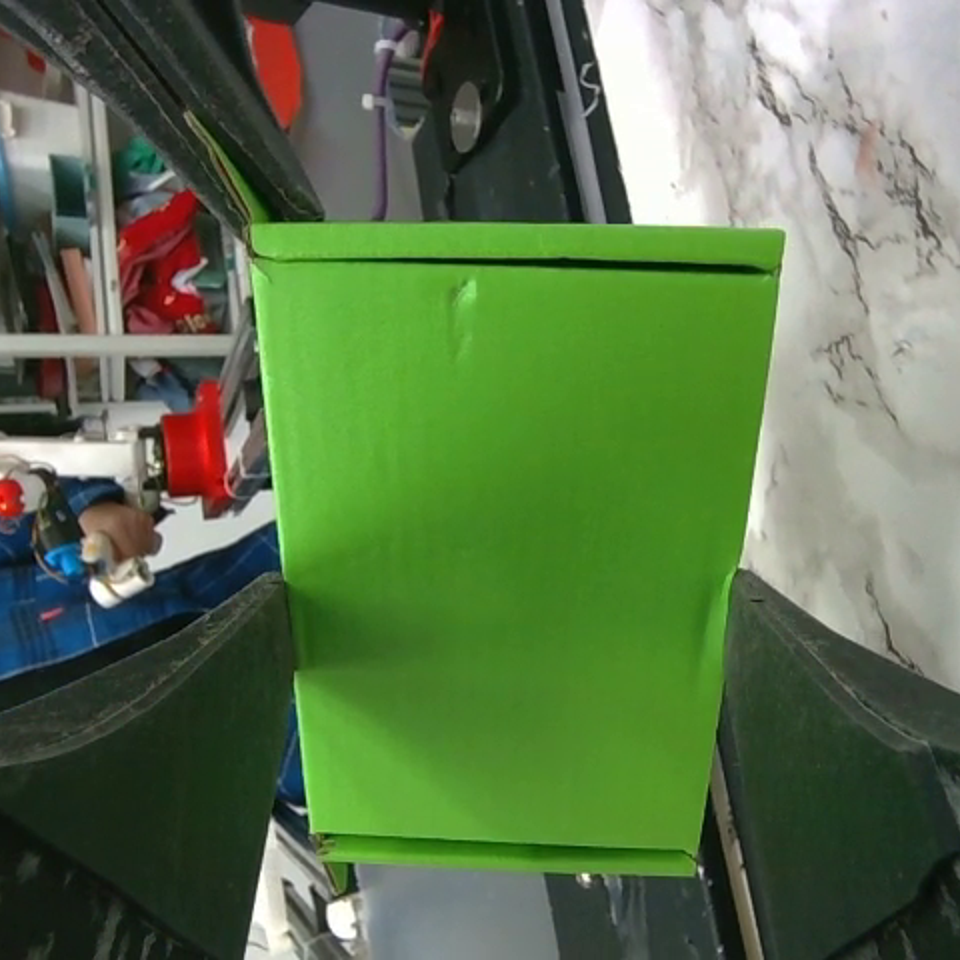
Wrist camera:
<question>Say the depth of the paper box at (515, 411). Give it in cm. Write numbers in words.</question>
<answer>thirteen centimetres</answer>
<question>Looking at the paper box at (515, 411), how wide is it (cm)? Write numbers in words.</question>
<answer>eight centimetres</answer>
